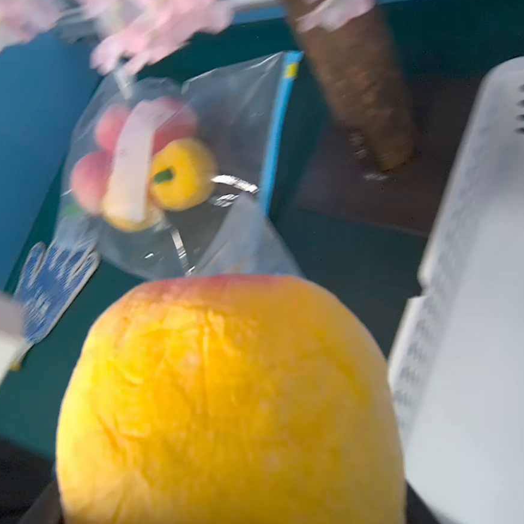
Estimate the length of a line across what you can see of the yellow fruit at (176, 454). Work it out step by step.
True size ≈ 6.1 cm
Edges: (56, 454), (401, 454)
Size in the image = 401 - 56 = 345 px
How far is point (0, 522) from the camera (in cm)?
17.5
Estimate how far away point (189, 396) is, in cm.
6.7
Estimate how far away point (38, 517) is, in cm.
7.2
